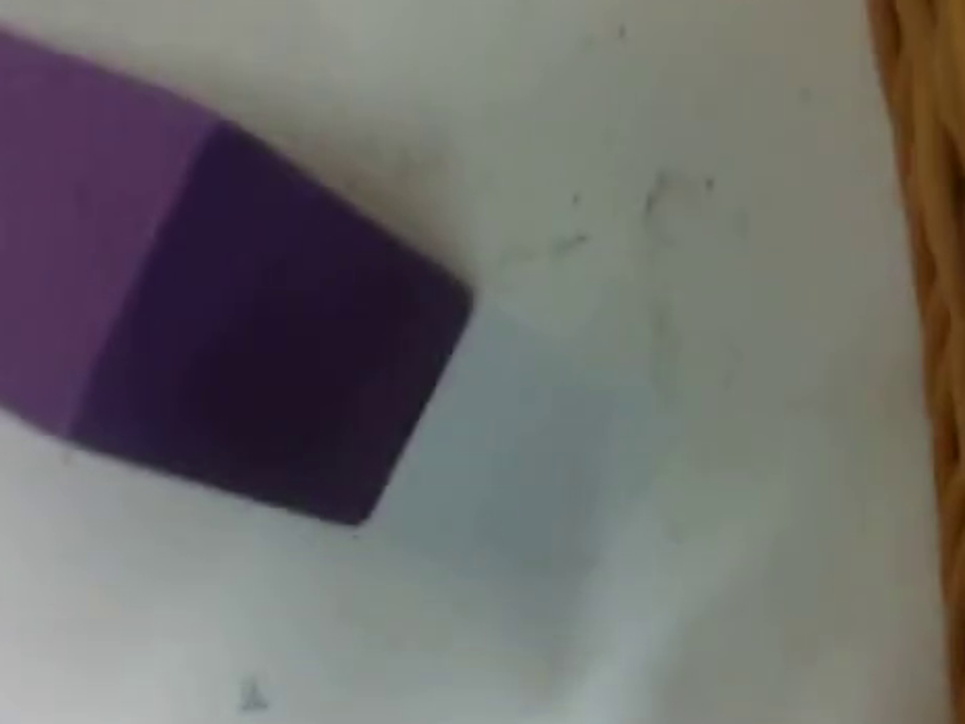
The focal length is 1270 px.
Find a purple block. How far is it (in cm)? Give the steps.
Location: (233, 357)
Edge pixels: (105, 451), (228, 123)
Size in pixels = √((228 - 105)² + (451 - 123)²) = 350 px
Physical size ≈ 2.8 cm
Depth = focal length · physical size / size in pixels = 1270 · 2.8 / 350 = 10.2 cm
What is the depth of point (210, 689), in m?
0.14
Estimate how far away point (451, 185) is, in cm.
13.8
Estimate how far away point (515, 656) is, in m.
0.15
